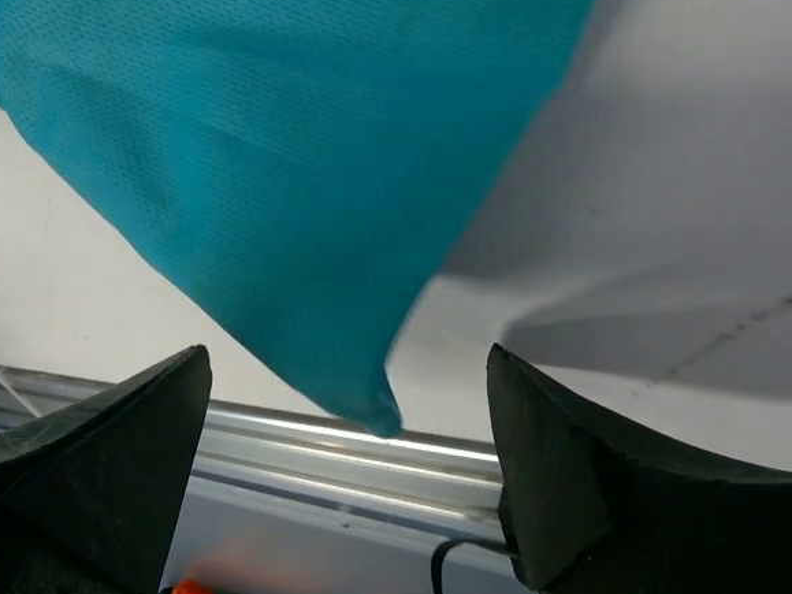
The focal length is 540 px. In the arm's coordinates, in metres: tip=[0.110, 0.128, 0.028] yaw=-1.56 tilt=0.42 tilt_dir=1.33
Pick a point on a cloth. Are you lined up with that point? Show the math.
Cloth: at (292, 133)
Where the gripper would land: (373, 314)
Gap right in the image: about -0.009 m
Gap up in the image: about 0.067 m
Image right, in the arm's axes = (cos(yaw), sin(yaw)) = (cos(-1.56), sin(-1.56)) = (0.011, -1.000)
Image up, in the arm's axes = (-sin(yaw), cos(yaw)) = (1.000, 0.011)
Move = gap right * image right + gap up * image up = -0.009 * (0.011, -1.000) + 0.067 * (1.000, 0.011) = (0.067, 0.010) m
New position = tip + move = (0.110, 0.128) + (0.067, 0.010) = (0.177, 0.138) m
Length of the move = sqrt(0.067^2 + 0.010^2) = 0.068 m
Lined up (within 0.02 m)? 0.068 >= 0.02, so no
